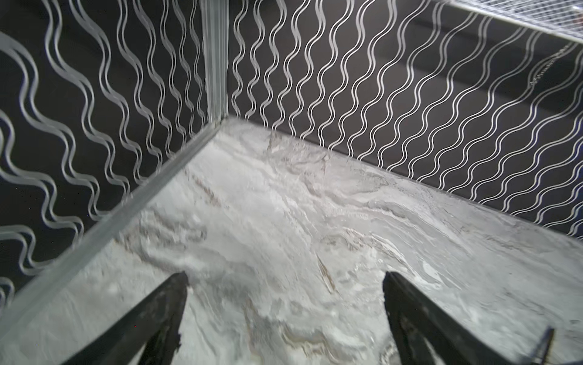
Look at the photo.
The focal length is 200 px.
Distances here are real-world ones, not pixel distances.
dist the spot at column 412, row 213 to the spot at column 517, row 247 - 223 mm.
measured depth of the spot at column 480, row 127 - 441 mm.
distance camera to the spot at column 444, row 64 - 399 mm.
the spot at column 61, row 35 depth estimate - 214 mm.
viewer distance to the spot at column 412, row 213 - 422 mm.
